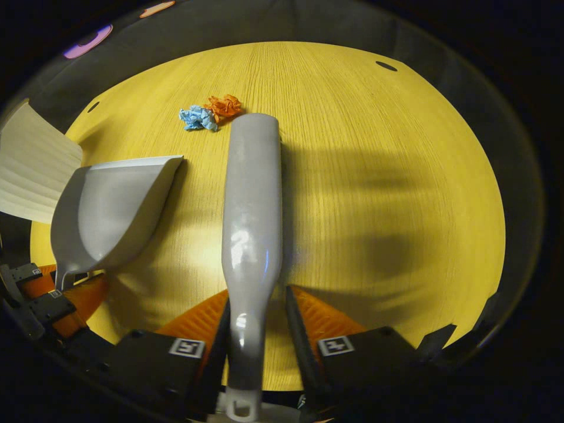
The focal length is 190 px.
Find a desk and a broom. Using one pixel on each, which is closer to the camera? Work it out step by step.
Desk: pixel (382, 176), depth ≈ 15.2 cm
Broom: pixel (252, 223), depth ≈ 11.1 cm
Comparison: 11.1 < 15.2
Closer: broom
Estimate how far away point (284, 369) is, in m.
0.142
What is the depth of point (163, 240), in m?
0.174
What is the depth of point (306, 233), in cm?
15.6
